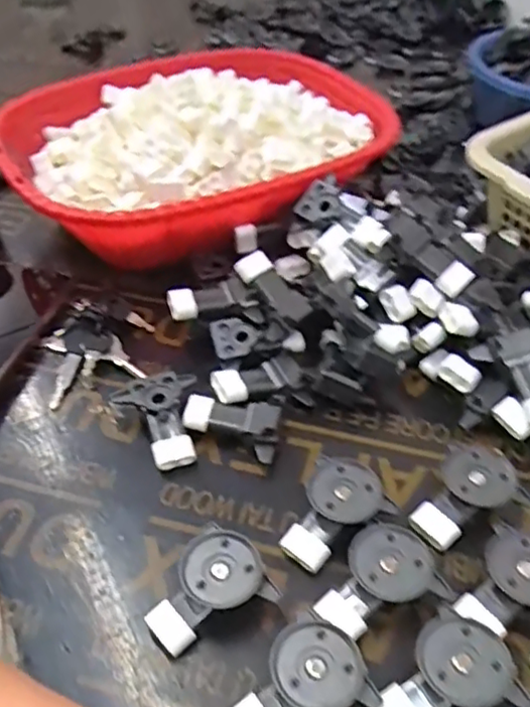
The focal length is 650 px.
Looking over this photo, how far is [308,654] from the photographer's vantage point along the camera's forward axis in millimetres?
316

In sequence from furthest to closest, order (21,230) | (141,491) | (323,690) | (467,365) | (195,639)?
(21,230), (467,365), (141,491), (195,639), (323,690)

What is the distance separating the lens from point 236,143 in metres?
0.55

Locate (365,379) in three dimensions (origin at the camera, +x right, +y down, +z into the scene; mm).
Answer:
(70, 18, 450)

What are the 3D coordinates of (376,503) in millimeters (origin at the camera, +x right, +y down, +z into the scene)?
(66, 88, 380)

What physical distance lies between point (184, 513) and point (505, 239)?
12.59 inches

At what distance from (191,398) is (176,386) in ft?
0.05

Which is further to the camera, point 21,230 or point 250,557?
point 21,230

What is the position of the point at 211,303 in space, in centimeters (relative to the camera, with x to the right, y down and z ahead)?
(-4.0, -3.7, 48.1)

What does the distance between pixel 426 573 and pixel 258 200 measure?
31.1 cm

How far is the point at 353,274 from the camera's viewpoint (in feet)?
1.61

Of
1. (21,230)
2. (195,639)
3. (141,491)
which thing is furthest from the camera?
(21,230)

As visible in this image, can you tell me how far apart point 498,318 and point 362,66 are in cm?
57.9

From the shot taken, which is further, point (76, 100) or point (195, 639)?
point (76, 100)

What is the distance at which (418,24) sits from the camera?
0.99m

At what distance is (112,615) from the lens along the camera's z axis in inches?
13.86

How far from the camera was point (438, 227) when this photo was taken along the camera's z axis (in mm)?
499

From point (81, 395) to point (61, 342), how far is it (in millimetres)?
54

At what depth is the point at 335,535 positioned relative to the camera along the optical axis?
376 mm

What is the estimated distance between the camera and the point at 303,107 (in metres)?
0.62

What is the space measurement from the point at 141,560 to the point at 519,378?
269mm

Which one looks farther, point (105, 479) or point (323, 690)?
point (105, 479)

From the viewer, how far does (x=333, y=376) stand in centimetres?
45.2
